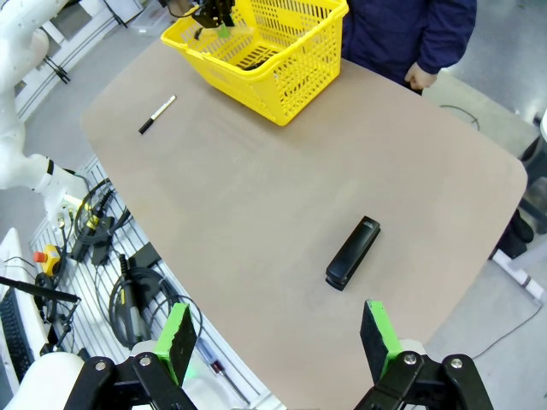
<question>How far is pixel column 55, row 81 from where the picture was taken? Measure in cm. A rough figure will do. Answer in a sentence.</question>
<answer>Pixel column 55, row 81 sits about 305 centimeters away.</answer>
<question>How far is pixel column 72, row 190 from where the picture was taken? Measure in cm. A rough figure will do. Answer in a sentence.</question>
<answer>Pixel column 72, row 190 sits about 82 centimeters away.</answer>
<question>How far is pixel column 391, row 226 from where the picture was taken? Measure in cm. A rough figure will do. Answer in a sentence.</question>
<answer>Pixel column 391, row 226 sits about 48 centimeters away.</answer>
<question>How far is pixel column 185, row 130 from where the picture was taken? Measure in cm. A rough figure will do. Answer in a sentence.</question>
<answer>Pixel column 185, row 130 sits about 77 centimeters away.</answer>
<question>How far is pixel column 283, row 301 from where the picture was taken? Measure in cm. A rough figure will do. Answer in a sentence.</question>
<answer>Pixel column 283, row 301 sits about 51 centimeters away.</answer>
